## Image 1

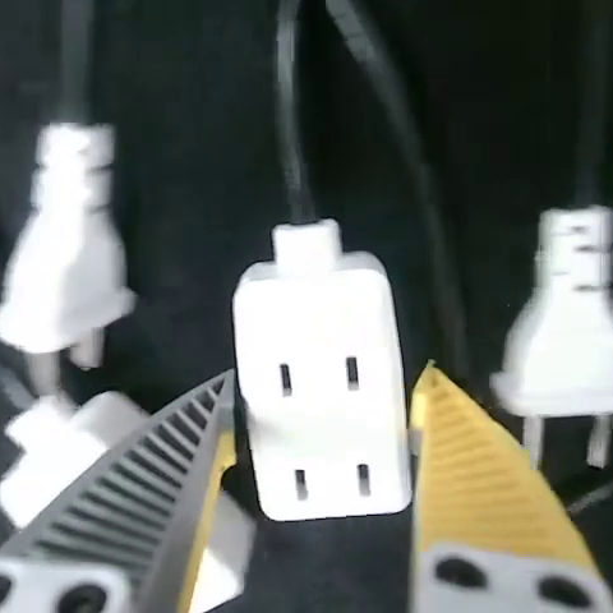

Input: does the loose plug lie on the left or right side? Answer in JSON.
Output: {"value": "right"}
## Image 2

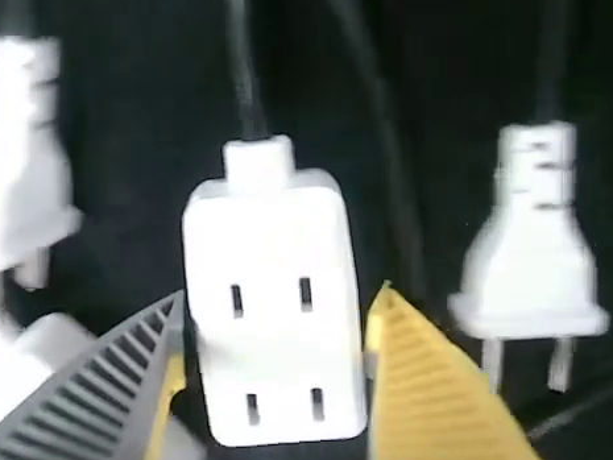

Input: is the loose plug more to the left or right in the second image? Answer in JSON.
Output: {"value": "right"}
